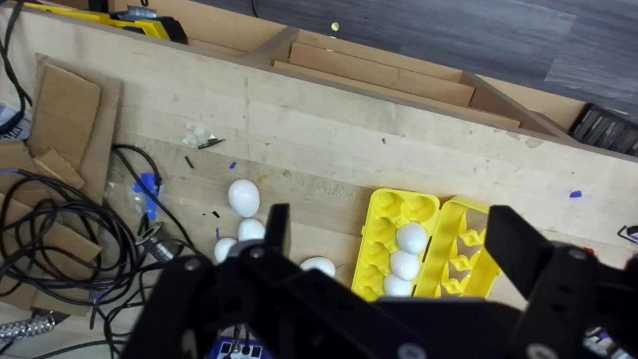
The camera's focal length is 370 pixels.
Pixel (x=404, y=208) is 1.7 cm above the table.
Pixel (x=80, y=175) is 2.5 cm above the table.
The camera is 50.1 cm above the table.
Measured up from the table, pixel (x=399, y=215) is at 2.8 cm.
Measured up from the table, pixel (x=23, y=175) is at 4.4 cm.
